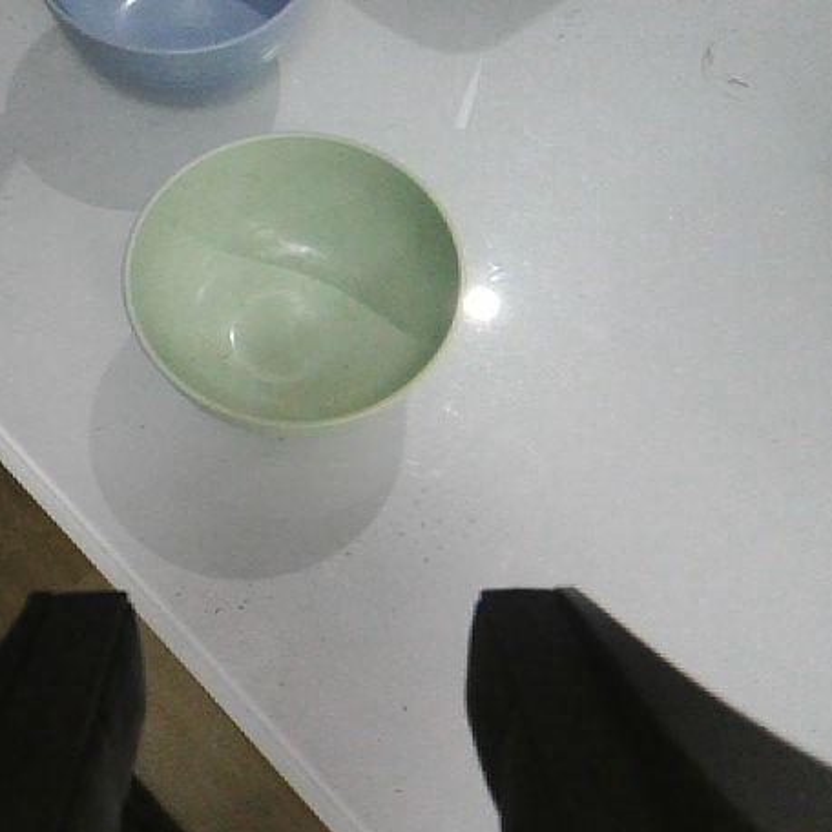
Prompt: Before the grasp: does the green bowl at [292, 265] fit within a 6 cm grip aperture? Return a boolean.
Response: false

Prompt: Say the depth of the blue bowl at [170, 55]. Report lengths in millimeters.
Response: 395 mm

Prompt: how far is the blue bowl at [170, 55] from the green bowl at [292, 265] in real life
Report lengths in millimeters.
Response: 105 mm

